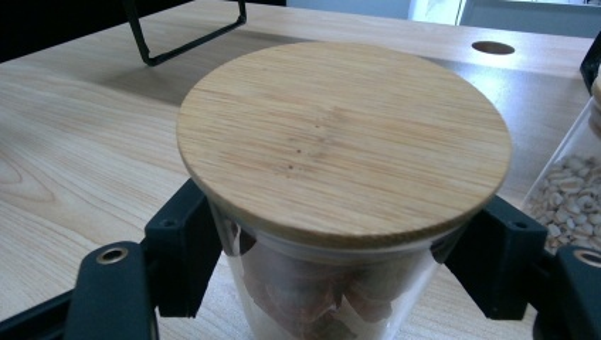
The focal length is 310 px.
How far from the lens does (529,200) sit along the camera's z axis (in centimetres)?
14.3

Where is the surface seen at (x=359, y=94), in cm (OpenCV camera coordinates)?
(1.4, -1.9, 7.4)

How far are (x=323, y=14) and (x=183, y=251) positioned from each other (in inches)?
18.16

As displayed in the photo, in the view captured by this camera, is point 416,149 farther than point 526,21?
No

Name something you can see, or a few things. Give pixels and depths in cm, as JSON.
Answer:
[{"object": "round bamboo lid", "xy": [343, 139], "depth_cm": 6.2}]

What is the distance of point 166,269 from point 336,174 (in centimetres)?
4.4

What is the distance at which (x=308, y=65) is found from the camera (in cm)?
8.3

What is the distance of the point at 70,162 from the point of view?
196 mm

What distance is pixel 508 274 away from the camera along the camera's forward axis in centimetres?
7.0

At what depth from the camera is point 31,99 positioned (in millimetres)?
259

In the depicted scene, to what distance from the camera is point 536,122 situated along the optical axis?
0.22m

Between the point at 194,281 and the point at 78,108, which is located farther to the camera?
the point at 78,108

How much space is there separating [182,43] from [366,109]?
1.181ft

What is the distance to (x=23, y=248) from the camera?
0.483ft

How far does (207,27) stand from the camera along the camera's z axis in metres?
0.41

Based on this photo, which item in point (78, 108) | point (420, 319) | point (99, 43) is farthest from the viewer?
point (99, 43)

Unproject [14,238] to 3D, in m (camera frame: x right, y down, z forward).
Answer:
(-0.141, 0.033, 0.152)
